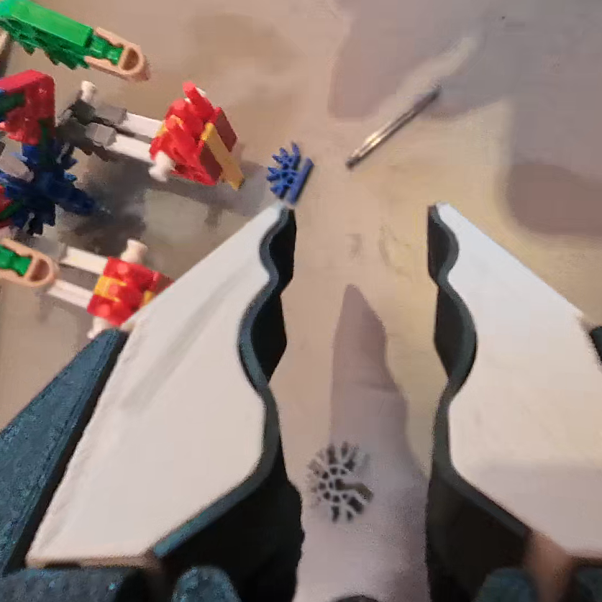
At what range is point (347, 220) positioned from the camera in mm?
201

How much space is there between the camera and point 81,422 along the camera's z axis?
8.2 centimetres

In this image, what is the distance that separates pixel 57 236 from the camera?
24.4cm

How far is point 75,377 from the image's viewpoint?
0.090m

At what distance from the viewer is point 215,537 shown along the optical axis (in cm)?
6.9

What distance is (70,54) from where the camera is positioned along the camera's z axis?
170mm

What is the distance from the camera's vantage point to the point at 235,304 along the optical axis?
0.333 feet

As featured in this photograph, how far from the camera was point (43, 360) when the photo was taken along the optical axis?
0.237 meters

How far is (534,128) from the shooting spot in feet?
0.596
